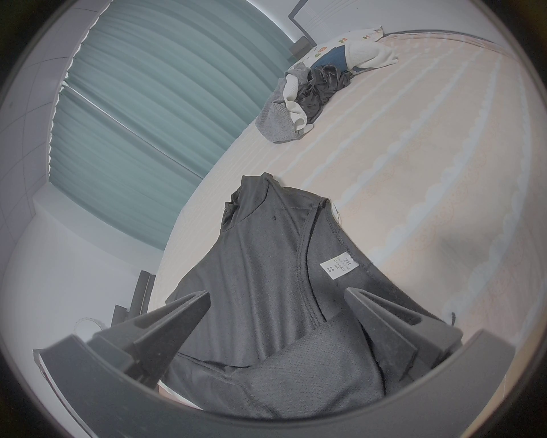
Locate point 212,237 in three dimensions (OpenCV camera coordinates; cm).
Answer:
(-17.4, 5.2, 40.3)

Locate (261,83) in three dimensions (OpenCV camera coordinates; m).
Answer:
(-0.118, -1.298, 1.112)

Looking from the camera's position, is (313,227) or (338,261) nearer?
(338,261)

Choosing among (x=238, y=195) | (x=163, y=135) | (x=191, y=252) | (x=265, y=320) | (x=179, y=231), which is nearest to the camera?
(x=265, y=320)

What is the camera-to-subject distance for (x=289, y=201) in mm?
214

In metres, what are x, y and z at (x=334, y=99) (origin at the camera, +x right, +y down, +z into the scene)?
(0.160, -0.309, 0.304)

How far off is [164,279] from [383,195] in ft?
3.153

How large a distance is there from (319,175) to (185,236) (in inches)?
28.36

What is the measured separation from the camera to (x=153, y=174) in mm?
1411

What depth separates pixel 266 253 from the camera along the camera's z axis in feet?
0.701

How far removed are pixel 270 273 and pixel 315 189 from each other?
5.34 inches

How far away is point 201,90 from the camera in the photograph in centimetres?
103.1

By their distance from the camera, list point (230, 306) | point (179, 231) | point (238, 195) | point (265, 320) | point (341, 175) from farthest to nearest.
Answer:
point (179, 231) > point (238, 195) > point (230, 306) > point (341, 175) > point (265, 320)

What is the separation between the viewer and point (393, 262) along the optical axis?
0.103 m

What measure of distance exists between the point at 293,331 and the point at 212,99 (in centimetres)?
170.4

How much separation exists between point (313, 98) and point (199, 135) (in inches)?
56.64

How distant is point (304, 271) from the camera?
0.517ft

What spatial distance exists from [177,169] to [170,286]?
4.714 ft

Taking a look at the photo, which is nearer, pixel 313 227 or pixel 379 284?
pixel 379 284

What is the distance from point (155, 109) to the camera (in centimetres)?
99.8

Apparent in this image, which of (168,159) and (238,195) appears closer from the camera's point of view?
(238,195)

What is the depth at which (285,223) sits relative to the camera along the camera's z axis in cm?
21.4

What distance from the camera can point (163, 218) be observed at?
6.000 feet
